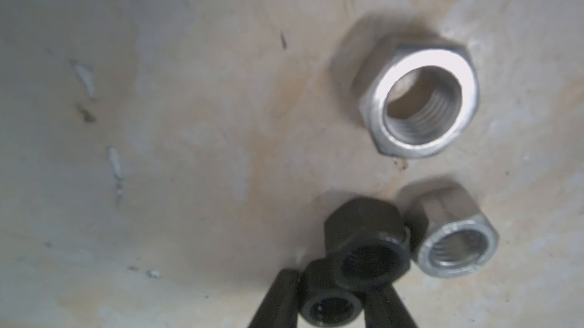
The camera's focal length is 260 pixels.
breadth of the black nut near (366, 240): 2 cm.
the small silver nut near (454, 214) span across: 2 cm.
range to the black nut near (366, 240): 7 cm.
